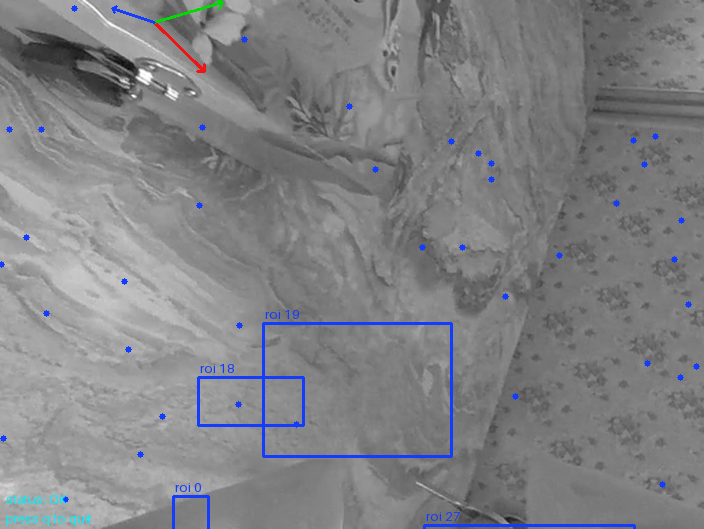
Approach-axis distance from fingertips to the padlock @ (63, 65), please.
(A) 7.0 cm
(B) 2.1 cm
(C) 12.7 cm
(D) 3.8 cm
C
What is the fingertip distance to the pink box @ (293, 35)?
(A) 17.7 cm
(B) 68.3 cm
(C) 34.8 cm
A
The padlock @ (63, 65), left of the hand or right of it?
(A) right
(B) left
B
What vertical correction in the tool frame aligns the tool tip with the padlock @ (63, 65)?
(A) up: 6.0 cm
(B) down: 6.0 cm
A
